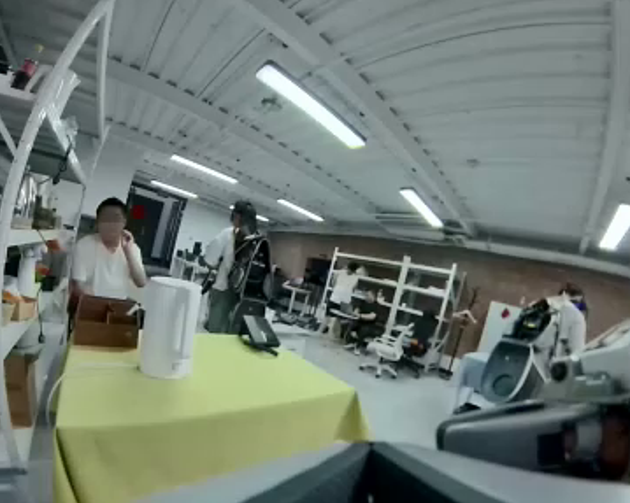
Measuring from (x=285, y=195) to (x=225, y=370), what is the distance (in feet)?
17.662

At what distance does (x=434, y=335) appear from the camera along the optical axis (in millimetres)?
3902

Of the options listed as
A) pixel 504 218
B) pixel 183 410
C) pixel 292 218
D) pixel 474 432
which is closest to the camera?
pixel 474 432

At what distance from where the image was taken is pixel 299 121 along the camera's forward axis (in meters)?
3.244

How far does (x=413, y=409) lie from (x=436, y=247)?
3407 mm

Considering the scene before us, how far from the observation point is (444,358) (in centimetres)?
413.7

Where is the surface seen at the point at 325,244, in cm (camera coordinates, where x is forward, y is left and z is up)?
(638.6, -24.7, 17.4)

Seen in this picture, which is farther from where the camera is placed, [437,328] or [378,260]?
[378,260]

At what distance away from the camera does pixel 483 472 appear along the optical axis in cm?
5.0

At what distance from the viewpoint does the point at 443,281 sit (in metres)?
4.606

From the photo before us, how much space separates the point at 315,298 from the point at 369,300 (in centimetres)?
122.7

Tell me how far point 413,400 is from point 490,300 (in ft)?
8.157

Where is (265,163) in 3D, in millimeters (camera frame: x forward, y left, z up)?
(4845, 887, 1578)

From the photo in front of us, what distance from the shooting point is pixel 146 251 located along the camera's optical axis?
225.88 inches

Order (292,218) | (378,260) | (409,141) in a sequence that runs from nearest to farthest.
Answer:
(409,141), (378,260), (292,218)

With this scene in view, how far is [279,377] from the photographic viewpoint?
0.786 m

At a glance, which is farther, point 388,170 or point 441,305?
point 441,305

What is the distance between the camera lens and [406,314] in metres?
4.757

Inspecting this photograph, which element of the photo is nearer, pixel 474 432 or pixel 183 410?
pixel 474 432

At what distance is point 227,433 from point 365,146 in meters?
3.446

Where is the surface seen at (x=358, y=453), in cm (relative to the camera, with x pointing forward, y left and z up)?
(8.1, -1.5, -7.7)

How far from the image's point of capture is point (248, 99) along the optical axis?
118.80 inches

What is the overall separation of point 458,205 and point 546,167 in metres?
1.624
